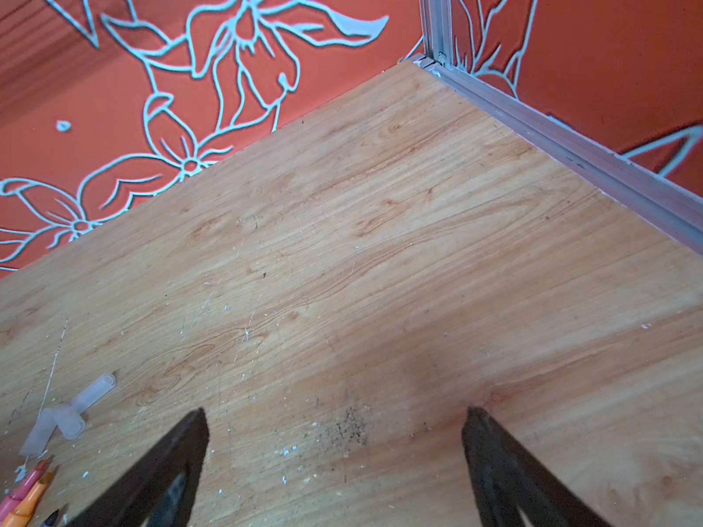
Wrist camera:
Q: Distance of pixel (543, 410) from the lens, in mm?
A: 172 mm.
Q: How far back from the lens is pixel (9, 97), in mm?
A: 374 mm.
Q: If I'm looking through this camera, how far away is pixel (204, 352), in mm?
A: 266 mm.
